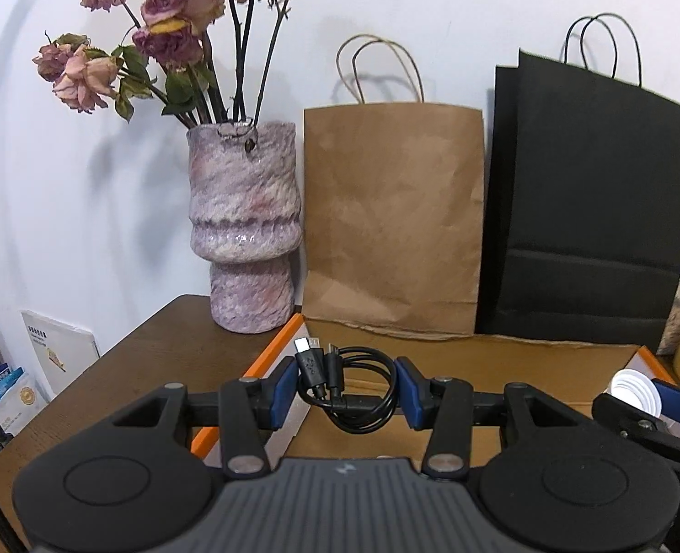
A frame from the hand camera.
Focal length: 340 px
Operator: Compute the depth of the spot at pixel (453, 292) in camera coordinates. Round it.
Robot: 36 centimetres
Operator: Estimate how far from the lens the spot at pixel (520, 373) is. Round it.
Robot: 26 centimetres
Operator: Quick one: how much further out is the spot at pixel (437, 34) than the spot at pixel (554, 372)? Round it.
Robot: 8 centimetres
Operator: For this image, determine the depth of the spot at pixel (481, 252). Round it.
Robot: 35 centimetres
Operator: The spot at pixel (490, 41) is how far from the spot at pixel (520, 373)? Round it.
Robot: 38 centimetres
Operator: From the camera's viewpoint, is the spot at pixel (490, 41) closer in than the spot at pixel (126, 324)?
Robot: yes
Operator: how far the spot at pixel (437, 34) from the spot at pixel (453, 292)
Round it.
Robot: 32 centimetres
